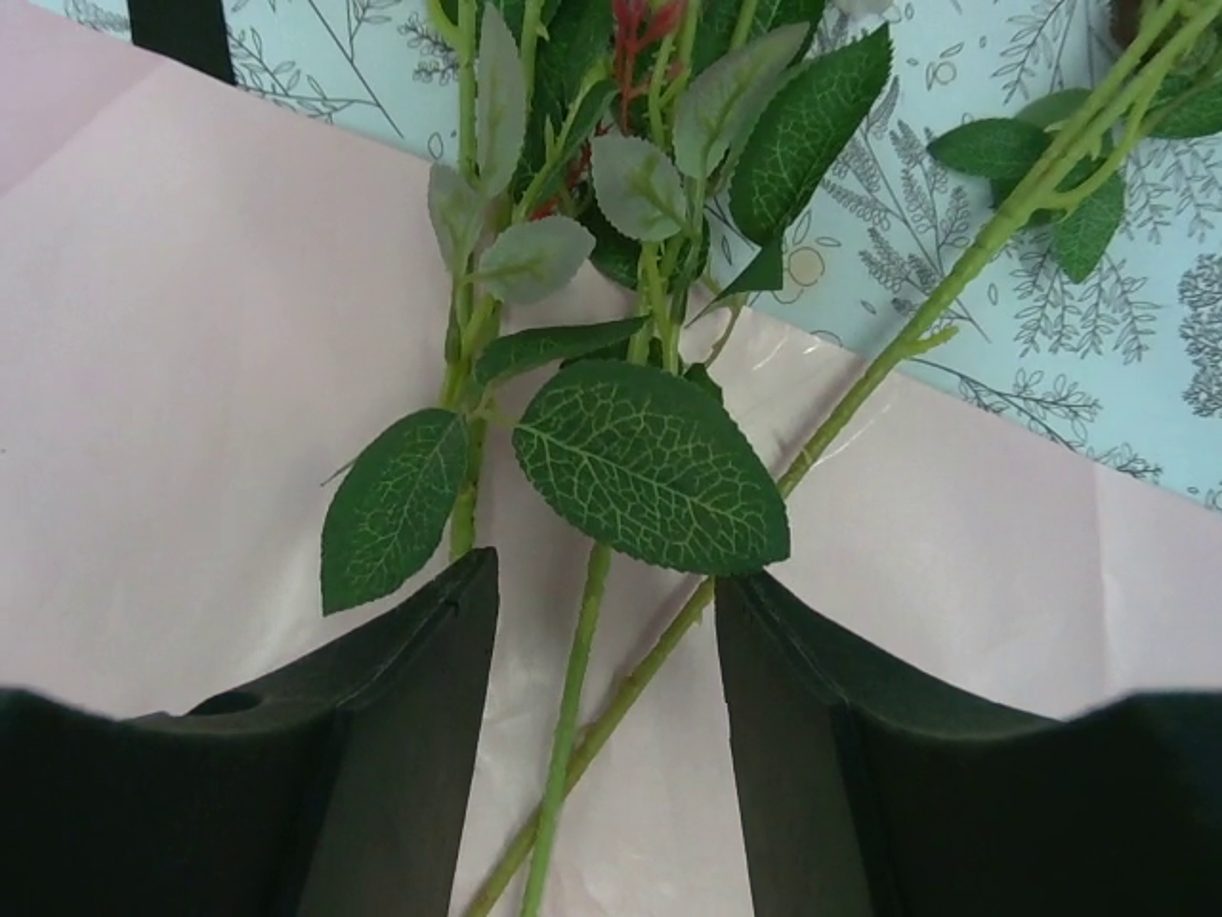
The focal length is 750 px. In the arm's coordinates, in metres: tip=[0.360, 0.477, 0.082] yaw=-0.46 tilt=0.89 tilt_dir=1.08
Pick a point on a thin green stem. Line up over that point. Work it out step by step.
Thin green stem: at (545, 845)
Where the gripper would land: (601, 544)
Error right in the image: about -0.015 m
Error up in the image: about -0.082 m
Image right, in the arm's axes = (cos(yaw), sin(yaw)) = (cos(-0.46), sin(-0.46)) = (0.896, -0.444)
Image up, in the arm's axes = (-sin(yaw), cos(yaw)) = (0.444, 0.896)
Move = error right * image right + error up * image up = -0.015 * (0.896, -0.444) + (-0.082) * (0.444, 0.896) = (-0.050, -0.067) m
New position = tip + move = (0.360, 0.477) + (-0.050, -0.067) = (0.310, 0.410) m
Length of the move = sqrt((-0.050)^2 + (-0.067)^2) = 0.084 m
Lined up before moving (within 0.02 m)? 0.084 >= 0.02, so no
